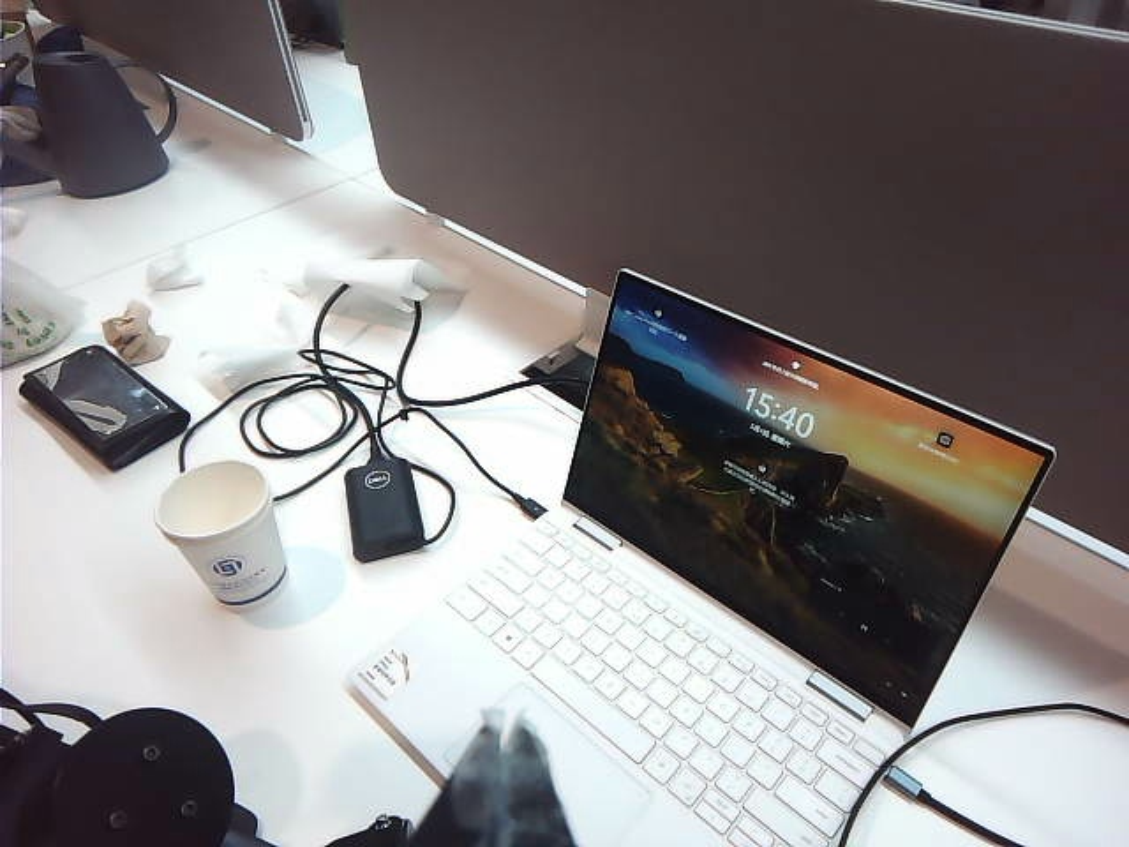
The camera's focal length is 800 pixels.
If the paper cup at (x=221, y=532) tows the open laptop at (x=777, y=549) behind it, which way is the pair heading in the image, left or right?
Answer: left
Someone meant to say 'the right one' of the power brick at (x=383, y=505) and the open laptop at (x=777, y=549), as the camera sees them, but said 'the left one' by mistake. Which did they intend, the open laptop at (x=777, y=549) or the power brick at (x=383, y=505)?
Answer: the open laptop
